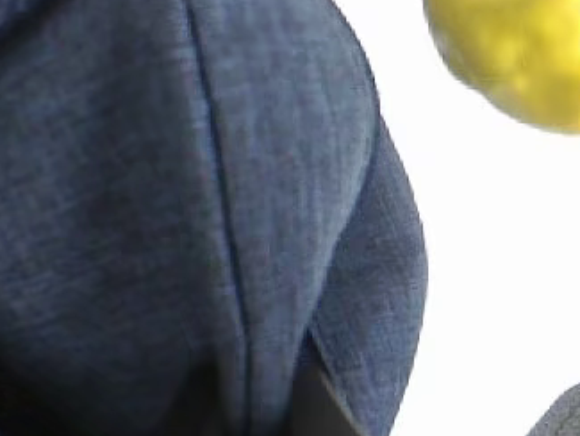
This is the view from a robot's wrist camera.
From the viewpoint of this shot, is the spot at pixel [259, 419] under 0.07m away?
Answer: no
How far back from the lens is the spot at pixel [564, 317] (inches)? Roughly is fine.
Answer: About 18in from the camera.
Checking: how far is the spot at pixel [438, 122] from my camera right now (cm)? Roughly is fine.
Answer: I'd estimate 42cm.
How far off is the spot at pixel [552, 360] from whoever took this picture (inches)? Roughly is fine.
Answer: Around 17in.
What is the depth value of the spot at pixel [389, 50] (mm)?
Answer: Depth: 406mm.
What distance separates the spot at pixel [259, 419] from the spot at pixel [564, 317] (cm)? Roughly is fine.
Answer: Somewhere around 38cm.
